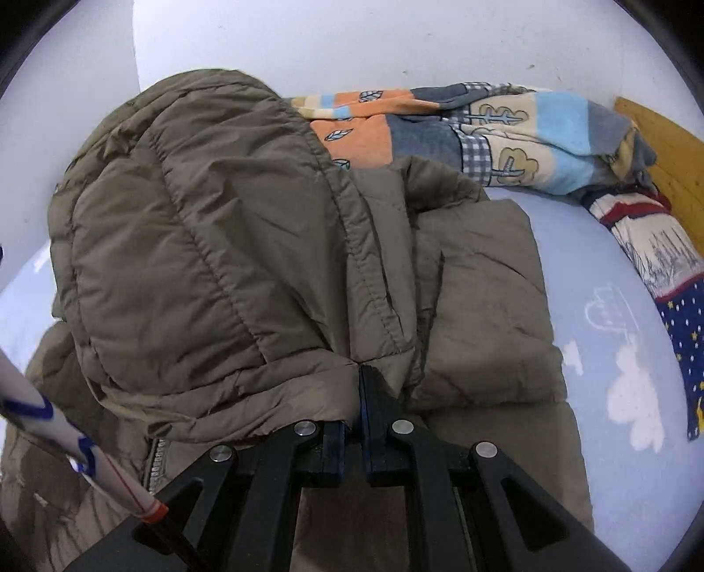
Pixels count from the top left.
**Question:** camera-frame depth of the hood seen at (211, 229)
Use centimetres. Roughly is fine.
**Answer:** 11

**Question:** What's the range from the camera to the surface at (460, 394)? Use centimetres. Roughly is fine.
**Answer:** 13

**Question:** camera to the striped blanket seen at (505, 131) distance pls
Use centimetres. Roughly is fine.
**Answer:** 34

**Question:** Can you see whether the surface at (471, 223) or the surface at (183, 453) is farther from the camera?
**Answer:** surface at (471, 223)

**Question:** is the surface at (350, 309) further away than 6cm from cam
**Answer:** Yes.

